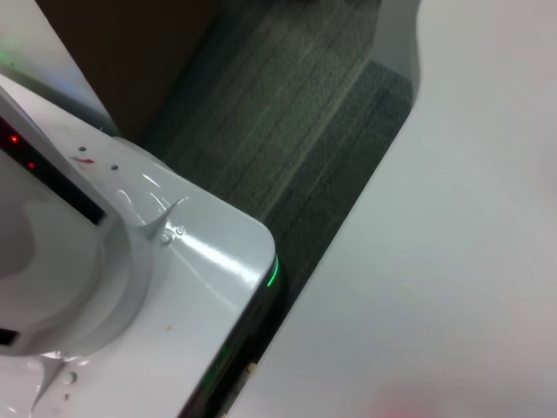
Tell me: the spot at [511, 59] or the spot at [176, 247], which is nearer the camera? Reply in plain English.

The spot at [511, 59] is in front.

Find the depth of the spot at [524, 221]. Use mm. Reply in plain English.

I'd estimate 221 millimetres.

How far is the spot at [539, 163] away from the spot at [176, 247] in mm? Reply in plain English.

About 510 millimetres, straight-line.

